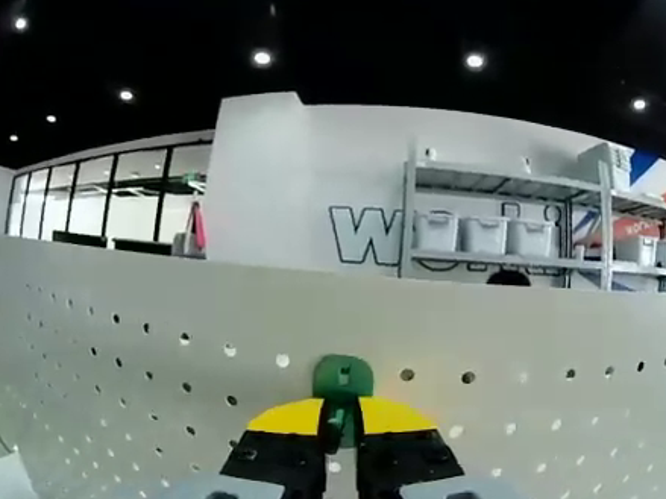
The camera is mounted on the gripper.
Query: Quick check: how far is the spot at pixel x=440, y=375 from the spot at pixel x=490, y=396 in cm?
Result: 2.6
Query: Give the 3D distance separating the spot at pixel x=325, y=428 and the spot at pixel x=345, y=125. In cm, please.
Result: 271.0
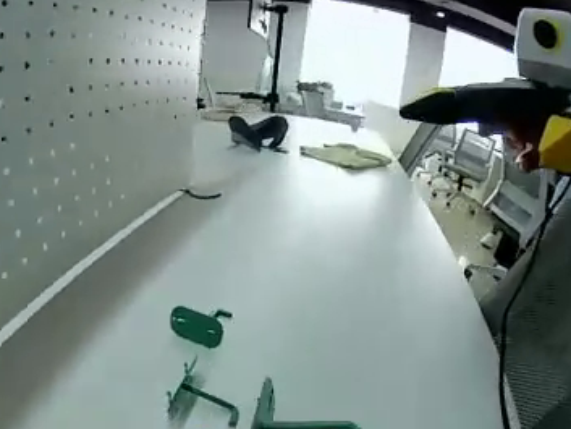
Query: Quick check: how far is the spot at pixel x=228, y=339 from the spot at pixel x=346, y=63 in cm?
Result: 577.8
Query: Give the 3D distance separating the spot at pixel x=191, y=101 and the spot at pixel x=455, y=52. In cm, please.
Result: 609.1
